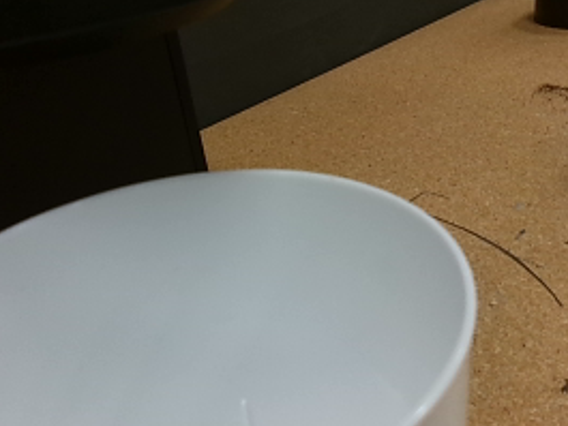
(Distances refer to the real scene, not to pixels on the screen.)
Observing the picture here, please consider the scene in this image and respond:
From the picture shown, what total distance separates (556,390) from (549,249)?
0.343ft

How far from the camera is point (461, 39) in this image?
0.702 meters

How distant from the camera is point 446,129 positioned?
509 mm

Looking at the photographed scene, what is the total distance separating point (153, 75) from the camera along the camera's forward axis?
21.7 cm

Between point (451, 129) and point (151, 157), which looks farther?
point (451, 129)

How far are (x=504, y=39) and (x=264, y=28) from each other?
262mm

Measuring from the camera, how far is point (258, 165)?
50.0 cm

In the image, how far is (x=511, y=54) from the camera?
63.9 centimetres

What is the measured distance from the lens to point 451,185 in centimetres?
43.4

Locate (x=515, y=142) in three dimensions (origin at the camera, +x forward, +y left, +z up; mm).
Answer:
(475, -167, 51)

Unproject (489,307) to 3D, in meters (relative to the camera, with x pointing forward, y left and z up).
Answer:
(0.325, -0.101, -0.046)

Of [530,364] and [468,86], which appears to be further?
[468,86]

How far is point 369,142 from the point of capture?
0.509m

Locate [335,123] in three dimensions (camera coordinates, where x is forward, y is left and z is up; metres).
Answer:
(0.553, -0.044, 0.076)

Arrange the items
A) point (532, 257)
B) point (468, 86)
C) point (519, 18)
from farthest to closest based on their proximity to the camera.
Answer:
point (519, 18) → point (468, 86) → point (532, 257)

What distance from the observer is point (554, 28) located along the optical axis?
69.0cm

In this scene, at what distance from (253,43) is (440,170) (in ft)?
0.735

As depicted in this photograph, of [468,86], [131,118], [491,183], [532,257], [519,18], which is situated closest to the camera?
[131,118]

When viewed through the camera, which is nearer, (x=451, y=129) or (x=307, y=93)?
(x=451, y=129)

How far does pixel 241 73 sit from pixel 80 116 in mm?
399

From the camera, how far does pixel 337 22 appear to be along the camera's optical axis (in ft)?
2.138

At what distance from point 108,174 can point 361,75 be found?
467 millimetres
